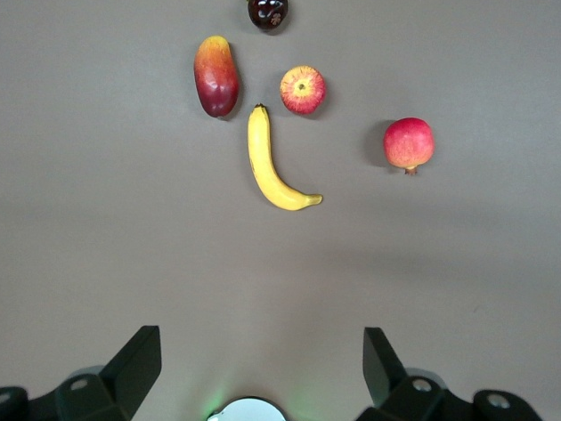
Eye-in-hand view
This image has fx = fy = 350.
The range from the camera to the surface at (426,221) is 599 millimeters.
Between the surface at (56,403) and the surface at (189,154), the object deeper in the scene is the surface at (189,154).
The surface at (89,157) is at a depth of 619 millimeters.
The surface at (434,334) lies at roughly 640 millimeters from the camera.
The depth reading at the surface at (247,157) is 602 millimeters.
